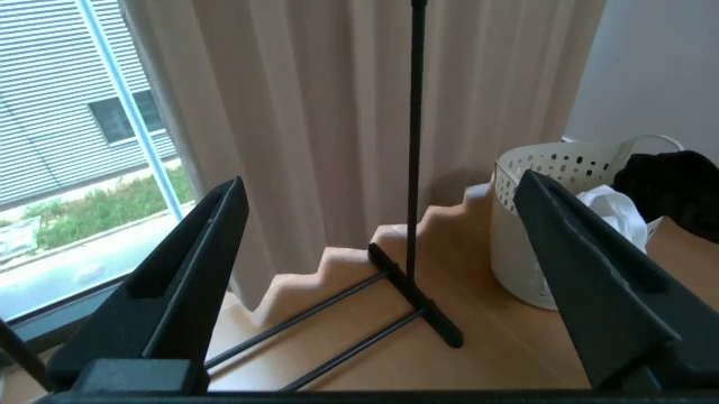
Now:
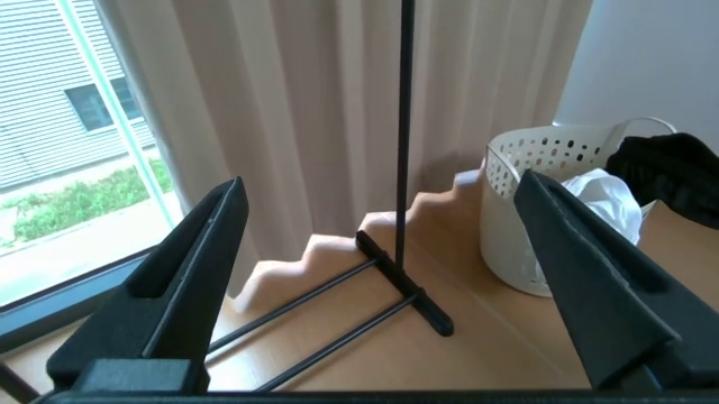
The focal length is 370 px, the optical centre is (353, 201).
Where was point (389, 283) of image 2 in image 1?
[400, 295]
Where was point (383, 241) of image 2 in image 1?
[395, 254]
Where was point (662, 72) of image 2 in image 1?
[668, 89]
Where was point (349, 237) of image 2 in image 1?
[362, 249]
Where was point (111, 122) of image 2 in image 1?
[133, 134]
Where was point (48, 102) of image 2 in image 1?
[73, 115]
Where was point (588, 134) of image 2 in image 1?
[596, 150]
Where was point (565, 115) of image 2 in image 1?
[575, 132]
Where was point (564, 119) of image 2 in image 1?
[574, 136]
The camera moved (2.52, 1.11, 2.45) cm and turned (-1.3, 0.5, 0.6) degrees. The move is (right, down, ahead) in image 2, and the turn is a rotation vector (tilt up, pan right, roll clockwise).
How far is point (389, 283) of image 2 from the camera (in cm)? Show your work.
Same point in image 1: (400, 295)
Lens distortion: small
Corrected for the turn = (400, 295) rotated by (1.3, -0.5, -0.6) degrees = (397, 286)
Disparity in x = 397 - 389 = 8 px, too small to triangulate
Estimated depth ≈ 102.5 cm
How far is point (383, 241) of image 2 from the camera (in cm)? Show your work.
Same point in image 1: (395, 254)
Lens distortion: small
Corrected for the turn = (395, 254) rotated by (1.3, -0.5, -0.6) degrees = (392, 245)
Disparity in x = 392 - 383 = 9 px, too small to triangulate
Estimated depth ≈ 116.1 cm
